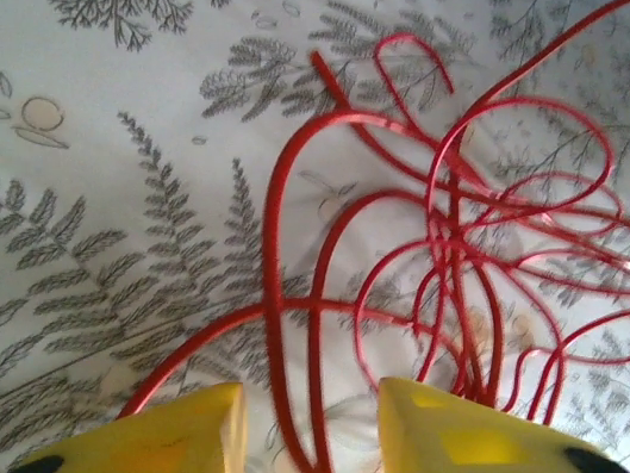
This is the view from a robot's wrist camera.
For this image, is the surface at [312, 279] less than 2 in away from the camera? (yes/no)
No

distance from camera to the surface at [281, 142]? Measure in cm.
Looks like 12.4 cm.

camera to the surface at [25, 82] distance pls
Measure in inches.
Looks like 3.7 in.

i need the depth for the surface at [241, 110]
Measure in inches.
Roughly 4.7 in.

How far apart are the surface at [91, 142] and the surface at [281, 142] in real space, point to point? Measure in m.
About 0.047 m apart.

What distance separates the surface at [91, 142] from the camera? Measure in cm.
It's 9.9 cm away.

